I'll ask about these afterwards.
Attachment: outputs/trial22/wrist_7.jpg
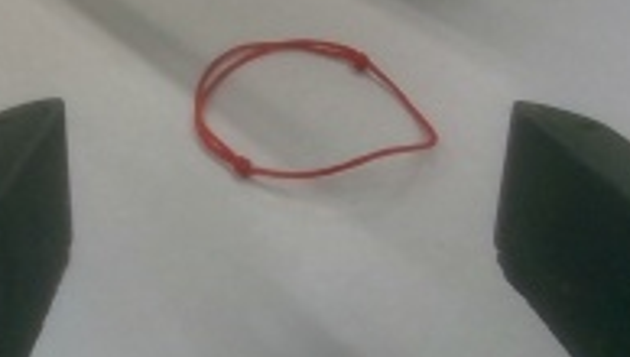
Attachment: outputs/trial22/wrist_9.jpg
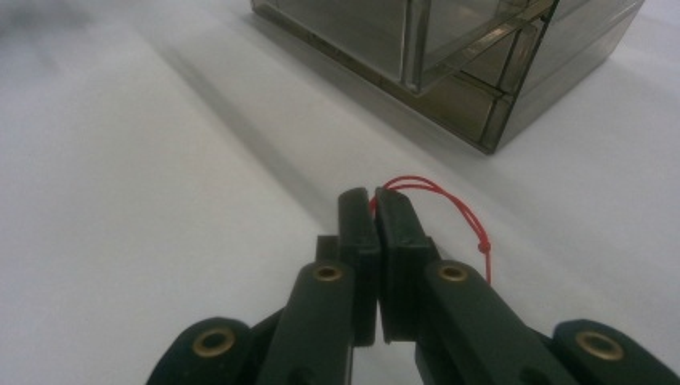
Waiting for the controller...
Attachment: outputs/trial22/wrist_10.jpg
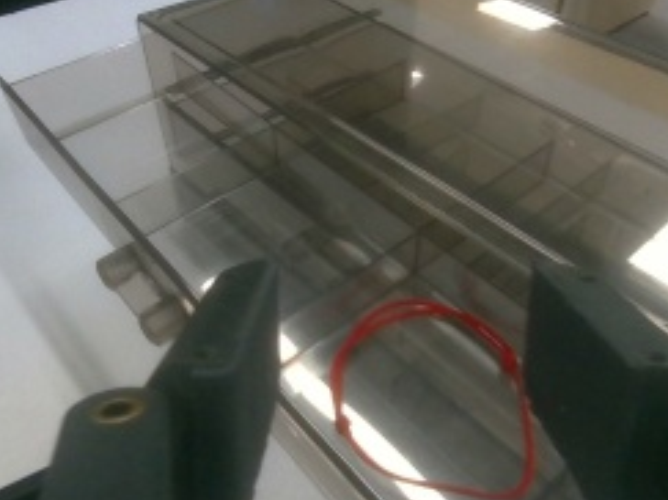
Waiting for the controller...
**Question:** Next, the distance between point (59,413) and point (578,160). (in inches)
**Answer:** About 8.4 inches.

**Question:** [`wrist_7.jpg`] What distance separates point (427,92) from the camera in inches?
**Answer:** About 7.6 inches.

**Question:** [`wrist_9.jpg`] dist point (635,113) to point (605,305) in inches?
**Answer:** About 5.0 inches.

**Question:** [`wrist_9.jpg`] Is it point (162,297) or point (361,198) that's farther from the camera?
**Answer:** Point (162,297).

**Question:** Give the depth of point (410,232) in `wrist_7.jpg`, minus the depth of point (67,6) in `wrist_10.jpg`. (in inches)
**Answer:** -12.9 inches.

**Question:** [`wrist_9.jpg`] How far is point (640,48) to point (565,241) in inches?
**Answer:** About 7.0 inches.

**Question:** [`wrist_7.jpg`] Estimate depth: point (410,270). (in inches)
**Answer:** About 6.3 inches.

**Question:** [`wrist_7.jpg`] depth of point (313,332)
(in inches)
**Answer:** About 5.9 inches.

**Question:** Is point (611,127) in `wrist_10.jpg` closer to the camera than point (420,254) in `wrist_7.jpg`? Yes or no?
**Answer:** No.

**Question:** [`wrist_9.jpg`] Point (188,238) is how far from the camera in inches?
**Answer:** About 6.4 inches.

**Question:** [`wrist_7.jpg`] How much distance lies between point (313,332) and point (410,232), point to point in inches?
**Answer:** About 1.3 inches.

